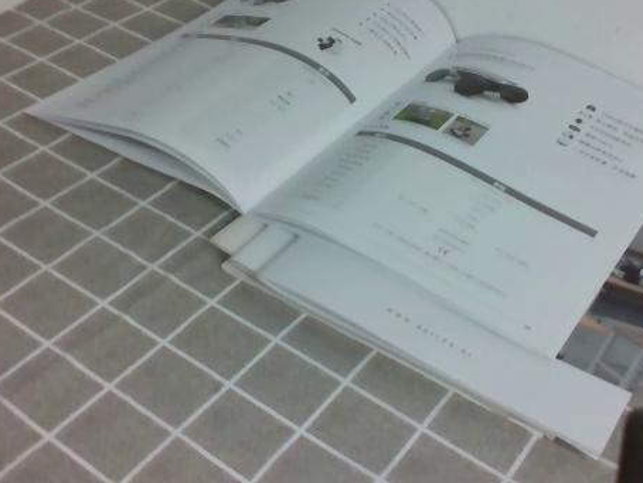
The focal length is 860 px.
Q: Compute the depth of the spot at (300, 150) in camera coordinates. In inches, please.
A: The spot at (300, 150) sits about 23.2 inches away.
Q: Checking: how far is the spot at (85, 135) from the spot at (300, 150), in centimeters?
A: It comes to 15.5 centimeters.
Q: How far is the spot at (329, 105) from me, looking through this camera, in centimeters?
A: 61.8 centimeters, roughly.
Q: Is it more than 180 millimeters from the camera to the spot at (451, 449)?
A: yep
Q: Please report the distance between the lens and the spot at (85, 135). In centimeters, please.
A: Roughly 61.3 centimeters.
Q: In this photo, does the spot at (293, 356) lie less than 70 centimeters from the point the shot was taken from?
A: yep
